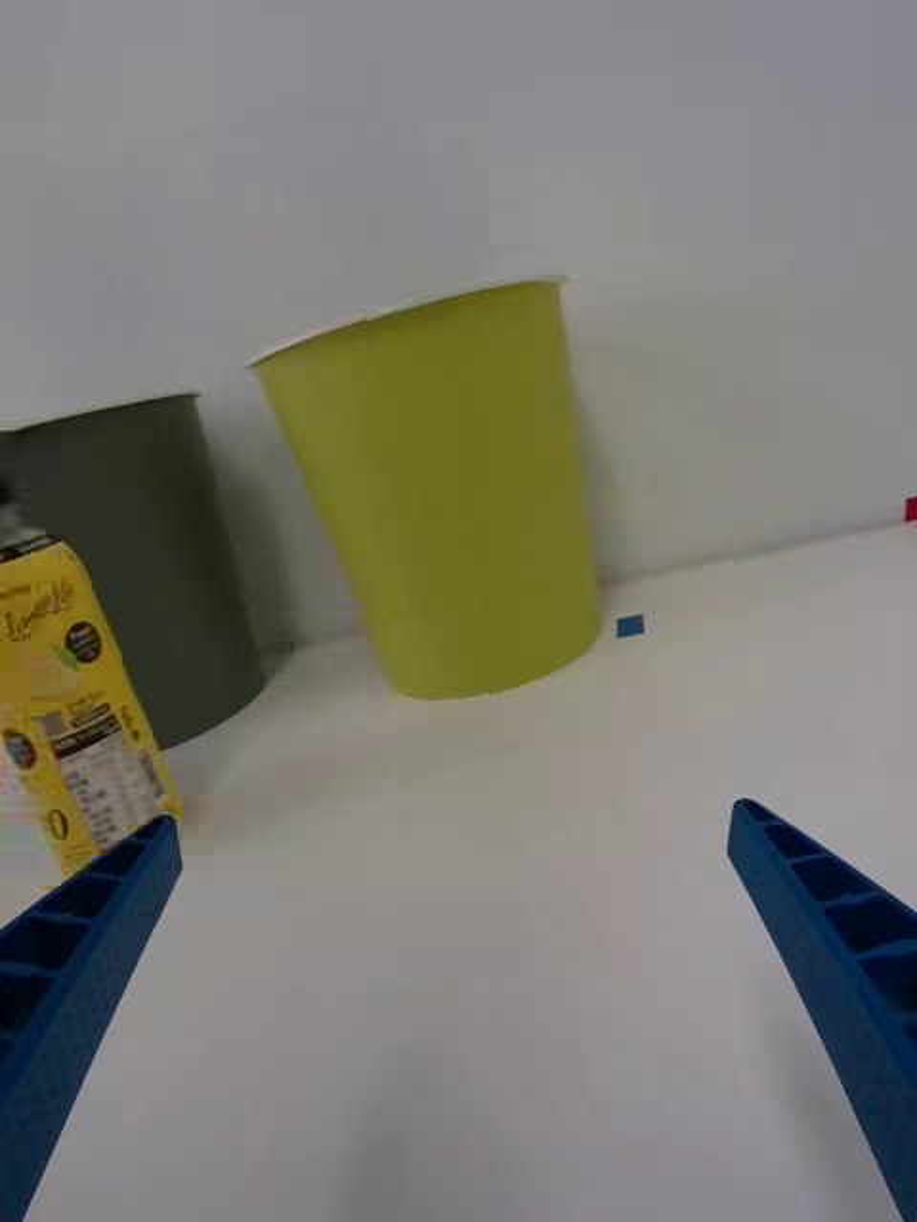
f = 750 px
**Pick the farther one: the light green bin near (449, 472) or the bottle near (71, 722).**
The light green bin

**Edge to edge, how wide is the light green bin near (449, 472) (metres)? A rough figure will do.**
About 0.17 m

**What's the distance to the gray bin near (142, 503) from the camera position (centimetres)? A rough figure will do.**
About 49 cm

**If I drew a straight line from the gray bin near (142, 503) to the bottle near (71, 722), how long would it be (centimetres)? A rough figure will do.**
About 19 cm

